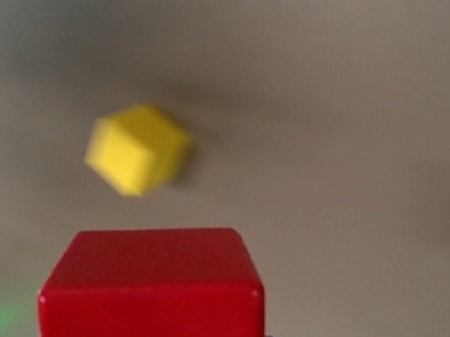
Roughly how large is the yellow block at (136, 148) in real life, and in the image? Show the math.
True size ≈ 7.0 cm
Edge pixels: (108, 180), (165, 116)
Apparent size = sqrt((165 - 108)^2 + (180 - 116)^2) = 86 px
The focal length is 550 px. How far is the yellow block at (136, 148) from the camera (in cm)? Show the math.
Depth = focal length * true size / apparent size = 550 * 7.0 / 86 = 44.8 cm
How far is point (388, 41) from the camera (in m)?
0.33
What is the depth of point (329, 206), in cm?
39.1
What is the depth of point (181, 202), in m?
0.48
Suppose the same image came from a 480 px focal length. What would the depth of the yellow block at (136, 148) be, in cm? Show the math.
Depth = focal length * true size / apparent size = 480 * 7.0 / 86 = 39.1 cm
